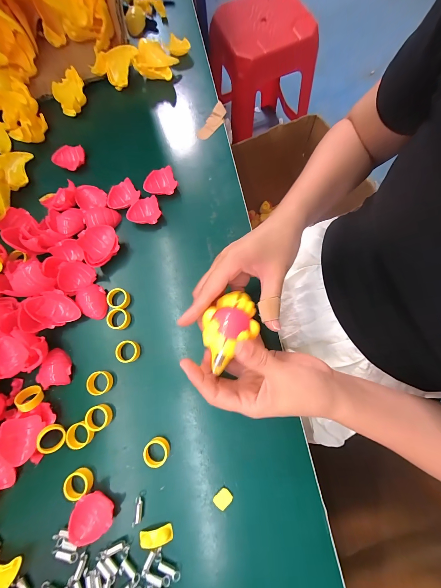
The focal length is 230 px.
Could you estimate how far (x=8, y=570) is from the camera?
0.224 m

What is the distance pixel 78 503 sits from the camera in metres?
0.234

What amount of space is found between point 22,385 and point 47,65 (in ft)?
1.627

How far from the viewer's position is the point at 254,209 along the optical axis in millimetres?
1059

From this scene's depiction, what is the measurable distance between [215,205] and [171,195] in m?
0.062

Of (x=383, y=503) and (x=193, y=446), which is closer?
(x=193, y=446)

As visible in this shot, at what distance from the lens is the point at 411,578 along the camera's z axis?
32.4 centimetres

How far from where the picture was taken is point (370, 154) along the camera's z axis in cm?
28.7

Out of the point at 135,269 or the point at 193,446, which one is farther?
the point at 135,269

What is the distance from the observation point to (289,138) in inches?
29.03

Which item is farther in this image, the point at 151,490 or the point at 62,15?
the point at 62,15

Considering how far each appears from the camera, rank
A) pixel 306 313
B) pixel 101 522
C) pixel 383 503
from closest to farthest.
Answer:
pixel 101 522 < pixel 306 313 < pixel 383 503

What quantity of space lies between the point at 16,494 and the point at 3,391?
110 millimetres

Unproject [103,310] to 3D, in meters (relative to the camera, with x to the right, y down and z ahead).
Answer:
(-0.145, 0.021, 0.286)

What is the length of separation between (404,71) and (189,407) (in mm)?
386

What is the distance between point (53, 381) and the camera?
0.858 ft

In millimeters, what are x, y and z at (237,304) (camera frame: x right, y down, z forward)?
(16, 10, 216)

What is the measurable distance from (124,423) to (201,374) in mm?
135

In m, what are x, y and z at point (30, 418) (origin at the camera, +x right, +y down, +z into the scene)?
(-0.208, 0.137, 0.253)

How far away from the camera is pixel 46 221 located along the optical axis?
0.304 metres

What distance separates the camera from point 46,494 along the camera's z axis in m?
0.250

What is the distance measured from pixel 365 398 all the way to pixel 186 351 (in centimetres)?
19.0

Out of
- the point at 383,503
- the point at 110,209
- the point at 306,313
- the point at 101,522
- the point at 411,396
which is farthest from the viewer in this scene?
the point at 383,503
